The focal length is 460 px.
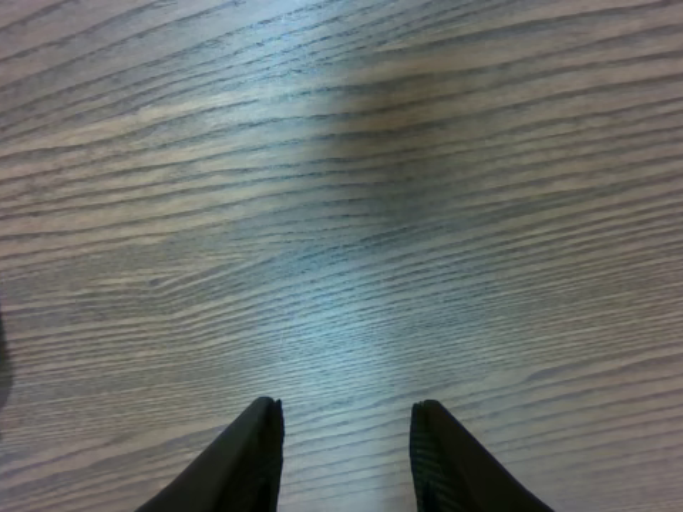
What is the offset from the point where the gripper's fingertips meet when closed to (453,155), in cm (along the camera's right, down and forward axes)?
(4.5, -7.5, 9.0)

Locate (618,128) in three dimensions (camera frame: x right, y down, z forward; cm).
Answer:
(10.8, -5.0, 17.8)

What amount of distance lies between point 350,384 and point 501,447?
96mm

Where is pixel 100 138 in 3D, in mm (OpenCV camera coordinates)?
(-98, -48, 187)

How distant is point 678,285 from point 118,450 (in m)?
0.307

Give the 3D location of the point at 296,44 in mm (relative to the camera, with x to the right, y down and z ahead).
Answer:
(-16, -77, 169)

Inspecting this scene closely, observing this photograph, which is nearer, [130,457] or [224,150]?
[224,150]

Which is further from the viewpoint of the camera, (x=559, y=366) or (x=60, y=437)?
(x=60, y=437)

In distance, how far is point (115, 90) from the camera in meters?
0.178

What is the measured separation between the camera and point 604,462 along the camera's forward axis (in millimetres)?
262

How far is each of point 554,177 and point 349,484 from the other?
0.208m

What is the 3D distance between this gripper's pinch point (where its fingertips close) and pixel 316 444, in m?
0.183

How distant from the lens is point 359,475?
0.894ft

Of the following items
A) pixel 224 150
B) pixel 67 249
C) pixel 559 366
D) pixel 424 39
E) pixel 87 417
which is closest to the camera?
pixel 424 39

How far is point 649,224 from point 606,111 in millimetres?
55

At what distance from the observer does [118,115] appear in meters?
0.182

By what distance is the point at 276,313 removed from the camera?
0.730 ft

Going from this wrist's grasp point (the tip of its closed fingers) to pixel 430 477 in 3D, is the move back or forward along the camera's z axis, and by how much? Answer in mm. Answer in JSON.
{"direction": "back", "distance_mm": 17}

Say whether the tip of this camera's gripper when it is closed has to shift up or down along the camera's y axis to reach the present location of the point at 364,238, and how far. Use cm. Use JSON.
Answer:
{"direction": "up", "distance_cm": 4.2}

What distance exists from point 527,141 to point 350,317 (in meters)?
0.110

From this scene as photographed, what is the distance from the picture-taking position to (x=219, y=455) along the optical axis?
0.068 metres

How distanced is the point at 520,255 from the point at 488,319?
3.6cm

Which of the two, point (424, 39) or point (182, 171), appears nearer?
point (424, 39)

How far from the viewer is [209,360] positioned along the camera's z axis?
0.776 feet

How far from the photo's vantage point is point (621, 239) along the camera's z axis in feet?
0.654

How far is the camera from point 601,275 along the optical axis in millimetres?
207

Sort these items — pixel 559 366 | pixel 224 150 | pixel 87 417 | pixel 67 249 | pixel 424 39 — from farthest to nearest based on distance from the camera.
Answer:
pixel 87 417 → pixel 559 366 → pixel 67 249 → pixel 224 150 → pixel 424 39
